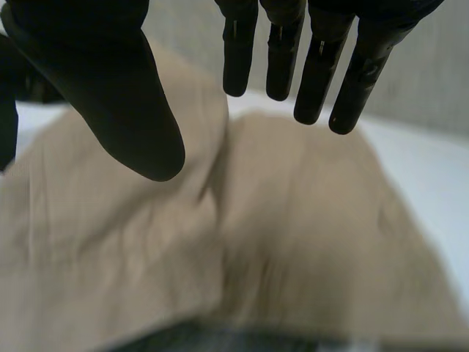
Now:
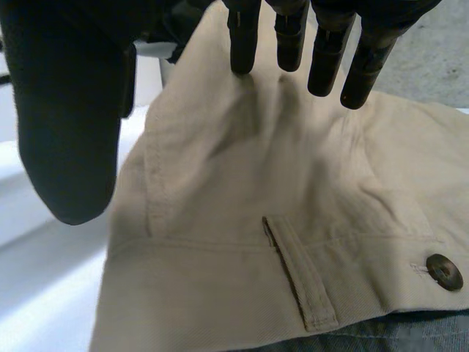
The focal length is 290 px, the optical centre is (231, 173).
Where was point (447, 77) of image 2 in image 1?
[386, 92]
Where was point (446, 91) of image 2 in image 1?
[384, 106]
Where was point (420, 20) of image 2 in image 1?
hidden
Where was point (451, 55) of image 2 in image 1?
[393, 72]
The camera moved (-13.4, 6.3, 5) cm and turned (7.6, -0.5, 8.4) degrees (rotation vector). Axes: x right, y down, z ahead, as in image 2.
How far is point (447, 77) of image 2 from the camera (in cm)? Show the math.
Match in image 1: (386, 92)
Lens distortion: small
Without the rotation = (386, 92) rotated by (-7.6, 0.5, -8.4) degrees = (374, 111)
Parallax in x = 374 - 447 = -73 px
Pixels from centre = 374 - 231 = 143 px
Depth = (focal length × move right - pixels from centre × move ahead) / parallax = (290 × (-13.4) - 143 × 5) / (-73) = (-3886 - 715) / (-73) = -4601 / (-73) = 63.0 cm
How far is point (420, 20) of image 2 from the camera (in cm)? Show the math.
Match in image 1: hidden, so can't triangulate
Depth by eye ≈ 60.8 cm
